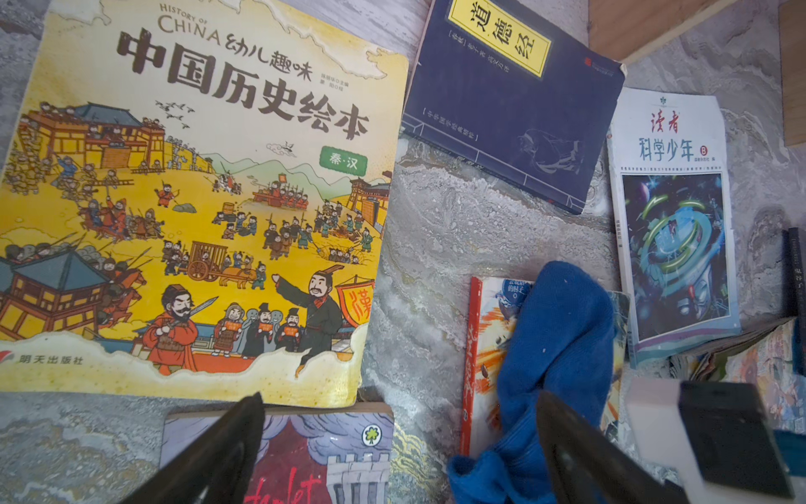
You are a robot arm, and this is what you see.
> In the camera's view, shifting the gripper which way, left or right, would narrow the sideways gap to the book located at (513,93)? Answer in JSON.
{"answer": "right"}
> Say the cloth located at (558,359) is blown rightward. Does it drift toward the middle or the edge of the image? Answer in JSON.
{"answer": "the edge"}
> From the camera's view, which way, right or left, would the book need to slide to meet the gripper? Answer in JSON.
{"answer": "left"}
